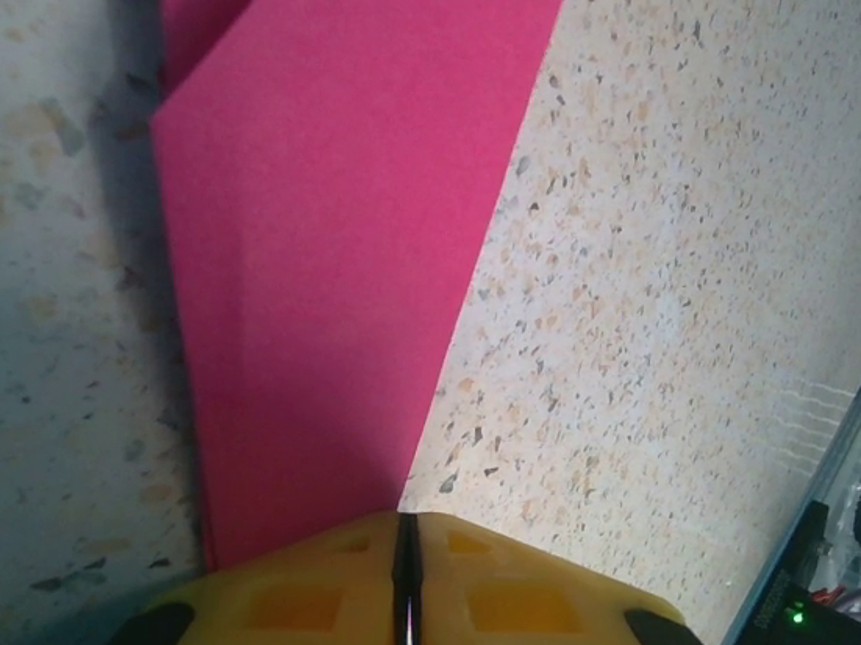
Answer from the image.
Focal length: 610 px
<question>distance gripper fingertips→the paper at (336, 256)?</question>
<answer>Around 1.8 in</answer>
